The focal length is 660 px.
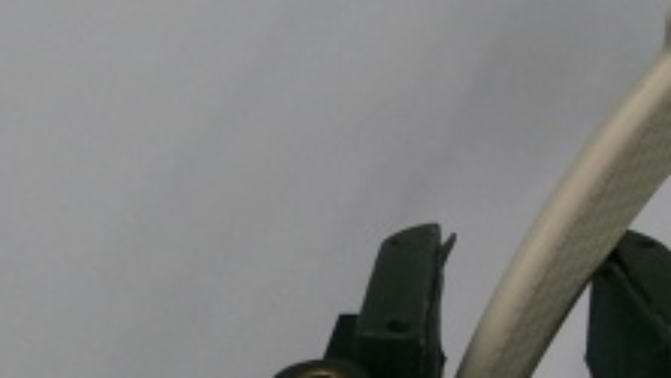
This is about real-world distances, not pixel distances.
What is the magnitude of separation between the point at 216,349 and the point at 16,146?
0.463 ft

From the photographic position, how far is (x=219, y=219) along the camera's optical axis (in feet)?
0.850

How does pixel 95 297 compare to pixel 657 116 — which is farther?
pixel 95 297

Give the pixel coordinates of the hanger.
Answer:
(654, 107)

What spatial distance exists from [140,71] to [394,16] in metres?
0.117

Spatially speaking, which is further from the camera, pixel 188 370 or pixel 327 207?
pixel 327 207

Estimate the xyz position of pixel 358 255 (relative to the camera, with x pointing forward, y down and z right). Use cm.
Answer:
(23.5, 2.4, 0.8)

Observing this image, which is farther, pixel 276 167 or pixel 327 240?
pixel 276 167

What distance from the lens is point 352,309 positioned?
22.2cm

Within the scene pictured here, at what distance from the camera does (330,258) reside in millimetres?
237

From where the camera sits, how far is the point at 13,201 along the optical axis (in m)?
0.287

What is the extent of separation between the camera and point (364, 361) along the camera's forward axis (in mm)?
80

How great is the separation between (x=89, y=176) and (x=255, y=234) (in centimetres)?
8.0

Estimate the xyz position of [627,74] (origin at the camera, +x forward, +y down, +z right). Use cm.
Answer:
(25.9, -4.8, 12.0)

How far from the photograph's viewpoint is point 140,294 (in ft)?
0.810

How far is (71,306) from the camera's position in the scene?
250mm

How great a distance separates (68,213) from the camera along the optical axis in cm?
27.7

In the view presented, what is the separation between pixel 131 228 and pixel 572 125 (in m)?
0.175
